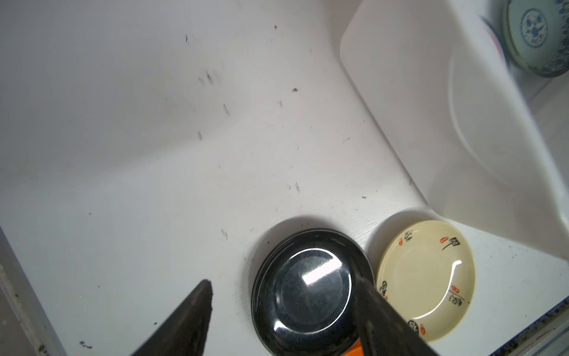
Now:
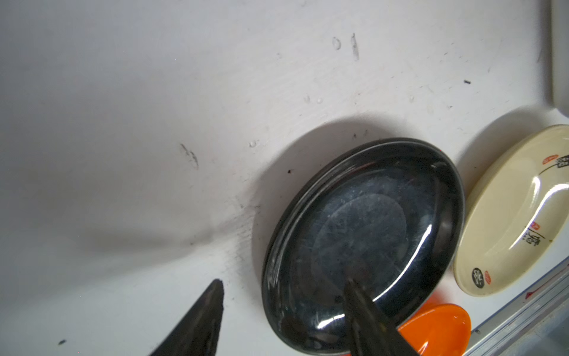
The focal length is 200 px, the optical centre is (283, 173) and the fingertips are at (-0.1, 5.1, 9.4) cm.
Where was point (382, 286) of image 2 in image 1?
[330, 321]
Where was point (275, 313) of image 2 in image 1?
[260, 324]
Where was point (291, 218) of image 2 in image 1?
[268, 261]
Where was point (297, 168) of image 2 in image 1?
[272, 240]
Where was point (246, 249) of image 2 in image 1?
[245, 283]
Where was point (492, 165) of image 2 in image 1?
[392, 240]
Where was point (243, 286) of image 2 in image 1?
[243, 306]
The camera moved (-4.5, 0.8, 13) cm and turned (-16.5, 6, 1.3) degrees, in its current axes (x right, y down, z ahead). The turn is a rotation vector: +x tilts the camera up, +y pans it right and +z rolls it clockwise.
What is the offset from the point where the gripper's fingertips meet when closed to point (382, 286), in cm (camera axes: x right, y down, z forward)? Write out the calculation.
Same point in image 1: (330, 321)
Lens distortion: small
Without the rotation = (330, 321) rotated by (16.5, -6, -1.3) degrees = (305, 243)
Parallax in x = 305 − 382 = -77 px
Pixels from centre = 305 − 283 = 22 px
Depth = (focal length × move right − pixels from centre × move ahead) / parallax = (200 × (-4.5) − 22 × 13) / (-77) = (-900 − 286) / (-77) = -1186 / (-77) = 15.4 cm
Right of the camera ≈ 7.7 cm
Down from the camera ≈ 8.1 cm
From the fingertips = (right, down, depth) − fingertips = (7.7, 8.1, 15.4) − (-0.1, 5.1, 9.4) = (7.8, 3.0, 6.0) cm
Is that point where the fingertips would close? no
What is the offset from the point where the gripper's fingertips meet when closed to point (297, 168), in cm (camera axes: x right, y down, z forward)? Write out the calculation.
Same point in image 1: (272, 240)
Lens distortion: small
Without the rotation = (272, 240) rotated by (16.5, -6, -1.3) degrees = (253, 181)
Parallax in x = 253 − 297 = -44 px
Pixels from centre = 253 − 283 = -30 px
Depth = (focal length × move right − pixels from centre × move ahead) / parallax = (200 × (-4.5) − (-30) × 13) / (-44) = (-900 − (-390)) / (-44) = -510 / (-44) = 11.6 cm
Right of the camera = (x − centre x) × depth / focal length = (297 − 283) × 11.6 / 200 = 0.8 cm
Down from the camera = (y − centre y) × depth / focal length = (168 − 173) × 11.6 / 200 = -0.3 cm
From the fingertips = (right, down, depth) − fingertips = (0.8, -0.3, 11.6) − (-0.1, 5.1, 9.4) = (0.9, -5.4, 2.2) cm
Is that point where the fingertips would close? no
